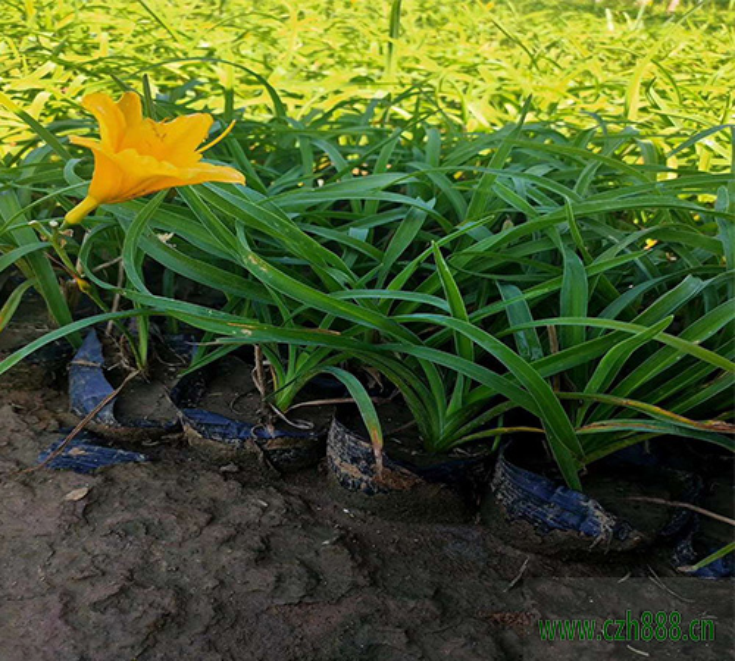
### As seen in the photo, which lies farther from the camera: the yellow daylily flower or the black plastic pot @ 575,511?
(a) the yellow daylily flower (b) the black plastic pot
b

### How long do you think the black plastic pot @ 575,511 is?
(a) 60 millimeters (b) 121 millimeters
b

### Estimate the real-world distance between the yellow daylily flower @ 144,153 and the black plastic pot @ 575,511.
(a) 214 millimeters (b) 325 millimeters
b

